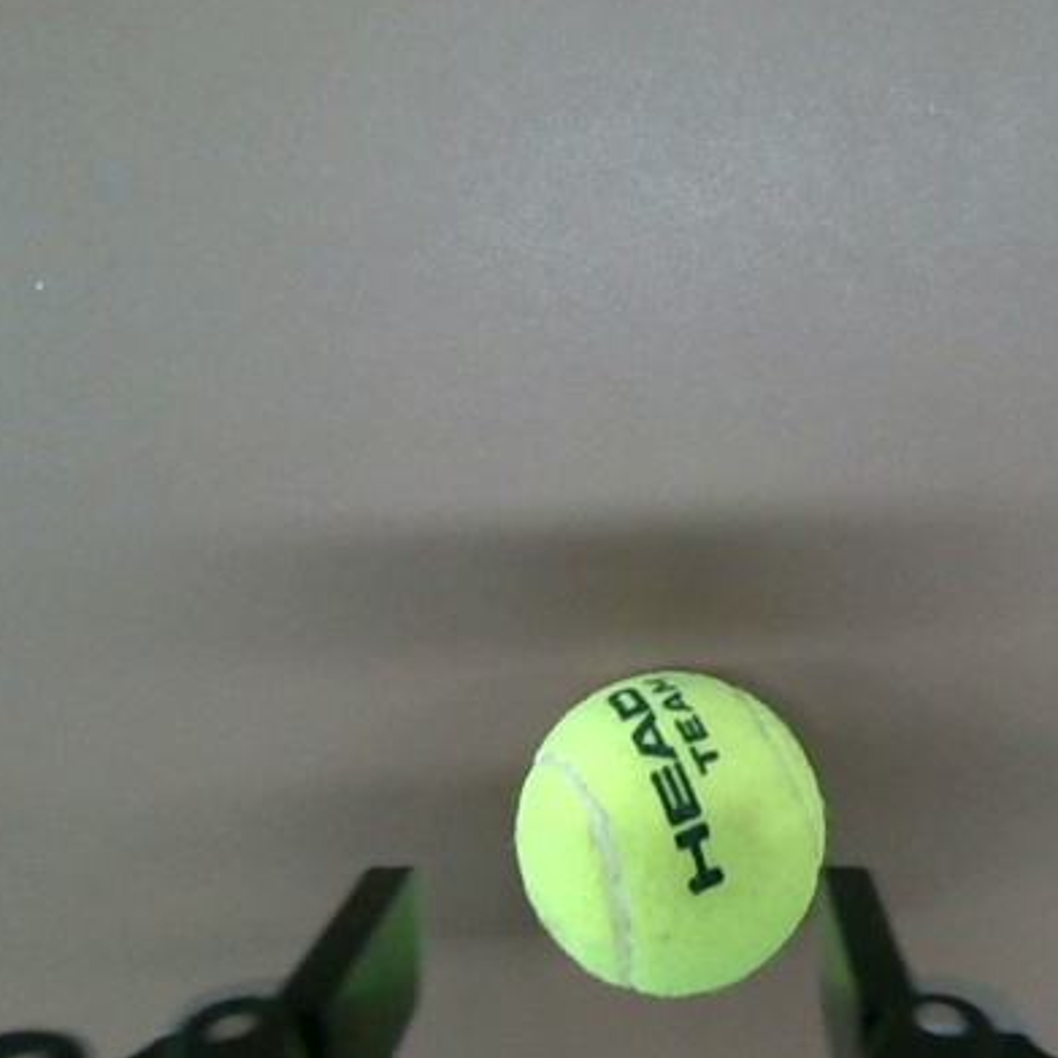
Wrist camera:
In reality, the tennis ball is 62mm wide.
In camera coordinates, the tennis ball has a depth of 198mm.
